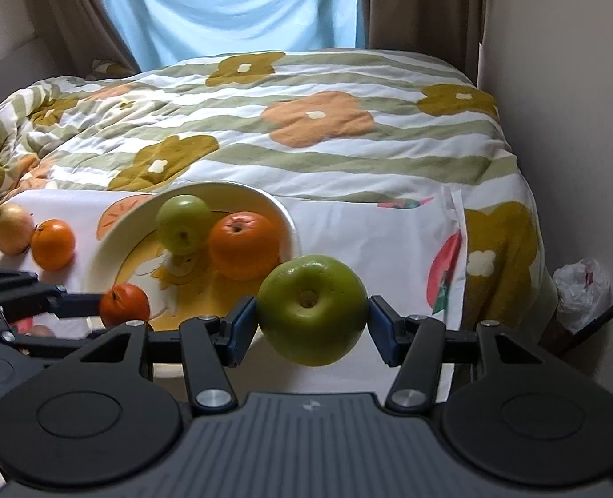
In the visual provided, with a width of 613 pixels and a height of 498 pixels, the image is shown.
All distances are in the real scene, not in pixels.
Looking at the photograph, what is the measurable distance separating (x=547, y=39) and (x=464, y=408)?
3.158 feet

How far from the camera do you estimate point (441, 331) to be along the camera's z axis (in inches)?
3.53

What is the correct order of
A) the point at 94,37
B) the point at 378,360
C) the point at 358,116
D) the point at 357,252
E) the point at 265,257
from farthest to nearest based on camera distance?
the point at 94,37, the point at 358,116, the point at 357,252, the point at 265,257, the point at 378,360

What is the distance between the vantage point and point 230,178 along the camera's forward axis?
648mm

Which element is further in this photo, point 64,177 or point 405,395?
point 64,177

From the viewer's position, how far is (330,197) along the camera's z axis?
59.5 centimetres

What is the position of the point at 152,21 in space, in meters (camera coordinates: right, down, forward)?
(-0.785, -1.121, 1.240)

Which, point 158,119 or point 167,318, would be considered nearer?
point 167,318

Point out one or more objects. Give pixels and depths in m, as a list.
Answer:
- bowl (96, 256): 0.267 m
- large green apple (312, 307): 0.124 m
- tangerine (123, 304): 0.194 m
- flowered quilt (306, 128): 0.747 m

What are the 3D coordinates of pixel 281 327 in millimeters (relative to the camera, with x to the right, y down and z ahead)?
(-9, 30, 125)

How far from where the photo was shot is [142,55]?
54.67 inches

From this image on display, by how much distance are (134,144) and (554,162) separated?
3.774 feet

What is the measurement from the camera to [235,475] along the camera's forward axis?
0.134ft

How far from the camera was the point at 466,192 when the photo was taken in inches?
22.07

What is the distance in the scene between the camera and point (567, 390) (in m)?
0.050

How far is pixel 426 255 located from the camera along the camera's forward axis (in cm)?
26.8

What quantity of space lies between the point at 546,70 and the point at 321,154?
66.2cm

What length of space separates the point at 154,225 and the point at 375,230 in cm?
21.9
